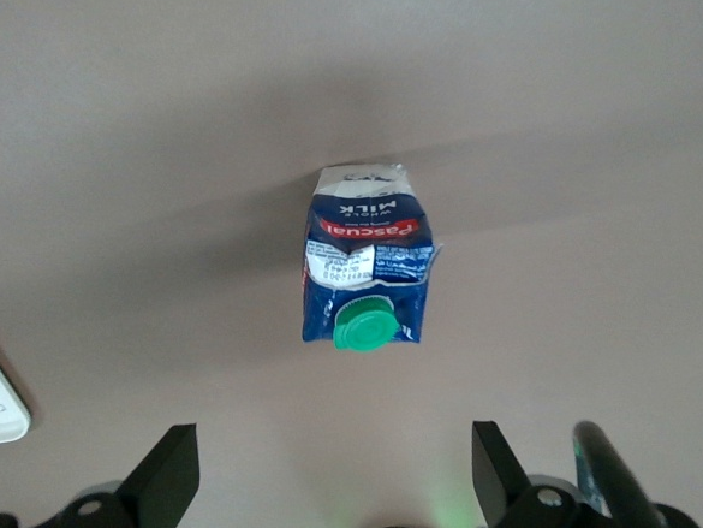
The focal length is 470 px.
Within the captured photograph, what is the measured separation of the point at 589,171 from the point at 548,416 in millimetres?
294

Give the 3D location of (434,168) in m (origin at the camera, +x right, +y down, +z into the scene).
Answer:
(0.074, -0.084, 0.410)

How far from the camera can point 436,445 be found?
0.56 metres

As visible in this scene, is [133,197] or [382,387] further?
[382,387]

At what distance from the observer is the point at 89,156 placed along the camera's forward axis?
41.6 centimetres

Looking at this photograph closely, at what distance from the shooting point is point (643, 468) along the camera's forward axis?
0.57 meters

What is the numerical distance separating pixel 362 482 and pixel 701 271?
45.6cm

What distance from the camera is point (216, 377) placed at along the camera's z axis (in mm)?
524

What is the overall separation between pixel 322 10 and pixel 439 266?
246 millimetres

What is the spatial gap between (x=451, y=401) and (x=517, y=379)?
0.256 feet

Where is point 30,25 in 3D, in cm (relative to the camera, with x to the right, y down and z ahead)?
(-25.2, -18.7, 37.0)

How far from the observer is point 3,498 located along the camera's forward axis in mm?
625

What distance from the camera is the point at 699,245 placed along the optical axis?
0.43m

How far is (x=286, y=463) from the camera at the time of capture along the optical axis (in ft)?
1.92

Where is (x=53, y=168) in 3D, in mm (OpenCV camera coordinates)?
(-267, -85, 421)

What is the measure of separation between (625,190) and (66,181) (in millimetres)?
508

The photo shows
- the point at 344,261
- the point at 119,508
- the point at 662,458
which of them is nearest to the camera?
the point at 119,508

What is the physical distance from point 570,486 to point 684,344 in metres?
0.47

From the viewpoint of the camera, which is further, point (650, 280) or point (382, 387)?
point (382, 387)

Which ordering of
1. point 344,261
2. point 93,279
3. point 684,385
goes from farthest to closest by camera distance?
point 684,385 → point 93,279 → point 344,261

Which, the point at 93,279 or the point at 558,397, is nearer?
the point at 93,279

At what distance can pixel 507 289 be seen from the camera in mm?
462

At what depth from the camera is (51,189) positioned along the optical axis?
0.43 metres
